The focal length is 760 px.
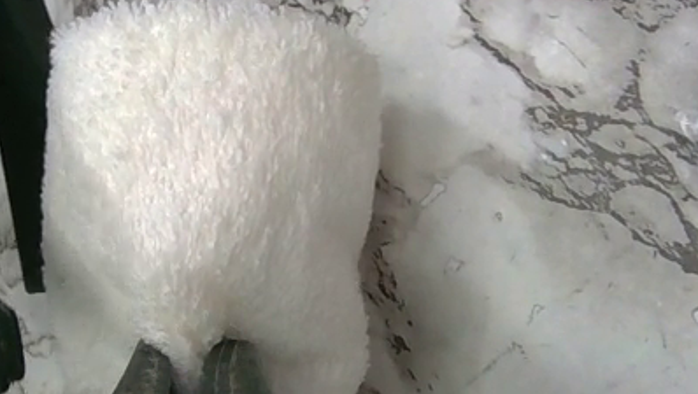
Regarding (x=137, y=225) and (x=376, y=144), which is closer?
(x=137, y=225)

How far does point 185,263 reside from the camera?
129 millimetres

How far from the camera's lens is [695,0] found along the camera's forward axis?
156mm

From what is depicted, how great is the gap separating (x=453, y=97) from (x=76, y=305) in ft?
0.313

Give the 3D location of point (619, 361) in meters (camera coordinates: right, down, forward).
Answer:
(0.050, 0.031, 0.149)

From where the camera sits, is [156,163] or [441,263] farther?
[441,263]

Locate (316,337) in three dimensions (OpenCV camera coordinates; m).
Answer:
(-0.006, 0.027, 0.144)

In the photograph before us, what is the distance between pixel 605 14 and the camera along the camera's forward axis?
165 mm

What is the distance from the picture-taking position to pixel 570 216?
0.160m

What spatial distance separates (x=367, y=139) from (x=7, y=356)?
83mm

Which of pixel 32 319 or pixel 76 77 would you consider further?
pixel 32 319

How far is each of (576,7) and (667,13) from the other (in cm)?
1.8

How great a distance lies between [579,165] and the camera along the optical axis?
161mm

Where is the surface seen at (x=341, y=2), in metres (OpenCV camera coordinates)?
(-0.003, -0.050, 0.203)

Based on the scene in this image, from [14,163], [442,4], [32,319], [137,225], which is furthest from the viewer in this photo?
[32,319]

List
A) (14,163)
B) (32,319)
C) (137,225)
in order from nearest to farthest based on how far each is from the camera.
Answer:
(137,225), (14,163), (32,319)

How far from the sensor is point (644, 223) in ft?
0.499

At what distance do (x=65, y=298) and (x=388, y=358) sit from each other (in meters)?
0.073

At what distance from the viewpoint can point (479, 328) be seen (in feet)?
0.540

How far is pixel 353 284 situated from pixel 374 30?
7.1cm

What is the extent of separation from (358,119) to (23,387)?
0.544 ft

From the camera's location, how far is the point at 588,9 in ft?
0.548

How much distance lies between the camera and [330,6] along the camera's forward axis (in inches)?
8.04
